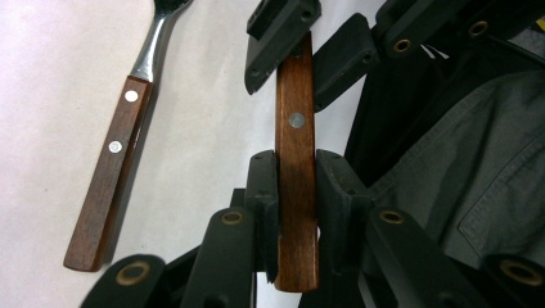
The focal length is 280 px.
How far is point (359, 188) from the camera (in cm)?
7.1
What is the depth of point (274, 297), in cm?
15.0
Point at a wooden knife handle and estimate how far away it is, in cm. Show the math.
Location: (91, 235)
Edges: (80, 270), (143, 80)
Size in the image = √((143 - 80)² + (270 - 80)²) = 200 px
Actual size ≈ 9.7 cm
Distance from the camera = focal length × actual size / size in the image = 280 × 9.7 / 200 = 13.6 cm
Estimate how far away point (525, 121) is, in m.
0.212
